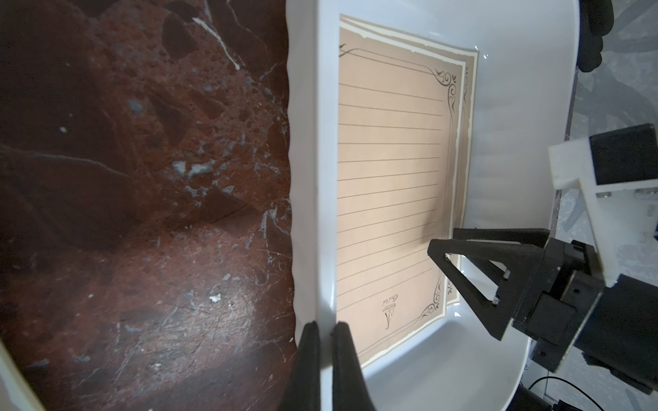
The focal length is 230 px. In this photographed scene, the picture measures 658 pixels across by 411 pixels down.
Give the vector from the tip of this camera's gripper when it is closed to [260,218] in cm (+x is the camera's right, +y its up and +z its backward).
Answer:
(-4.2, 4.3, -4.8)

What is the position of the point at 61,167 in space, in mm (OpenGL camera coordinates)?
(-111, 15, -96)

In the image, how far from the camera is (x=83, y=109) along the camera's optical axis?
0.10m

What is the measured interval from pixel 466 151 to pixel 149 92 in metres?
0.27

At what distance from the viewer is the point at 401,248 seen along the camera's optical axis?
0.689 feet

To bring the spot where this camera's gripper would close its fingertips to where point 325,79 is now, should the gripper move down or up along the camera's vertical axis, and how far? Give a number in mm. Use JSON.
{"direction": "up", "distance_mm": 89}

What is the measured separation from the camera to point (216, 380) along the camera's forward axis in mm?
144

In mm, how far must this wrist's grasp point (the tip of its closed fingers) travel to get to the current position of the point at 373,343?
140

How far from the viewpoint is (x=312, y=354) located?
2.97 inches

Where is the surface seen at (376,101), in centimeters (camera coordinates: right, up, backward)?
(3.6, 7.2, -17.2)

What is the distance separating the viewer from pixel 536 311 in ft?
0.49

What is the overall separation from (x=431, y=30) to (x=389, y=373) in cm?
28.8

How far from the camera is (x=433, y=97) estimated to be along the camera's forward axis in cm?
20.4

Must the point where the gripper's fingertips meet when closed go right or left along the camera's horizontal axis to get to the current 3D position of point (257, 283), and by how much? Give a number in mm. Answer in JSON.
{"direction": "left", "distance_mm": 46}

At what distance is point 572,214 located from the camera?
51.1cm

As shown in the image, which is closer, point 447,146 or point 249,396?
point 249,396

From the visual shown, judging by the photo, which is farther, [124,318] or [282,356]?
[282,356]

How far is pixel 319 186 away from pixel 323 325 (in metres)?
0.05

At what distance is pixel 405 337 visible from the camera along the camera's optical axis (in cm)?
23.3

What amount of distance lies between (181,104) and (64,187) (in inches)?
2.29

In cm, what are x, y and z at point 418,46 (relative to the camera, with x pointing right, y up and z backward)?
(7.3, 11.9, -18.4)

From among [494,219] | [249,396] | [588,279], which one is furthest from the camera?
[494,219]

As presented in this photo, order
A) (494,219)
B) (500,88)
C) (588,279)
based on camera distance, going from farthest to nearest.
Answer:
(494,219) > (500,88) > (588,279)

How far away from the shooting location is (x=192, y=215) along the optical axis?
12.4 cm

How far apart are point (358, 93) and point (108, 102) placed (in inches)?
5.37

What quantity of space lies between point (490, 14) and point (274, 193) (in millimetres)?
219

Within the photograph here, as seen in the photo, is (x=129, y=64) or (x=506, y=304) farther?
(x=506, y=304)
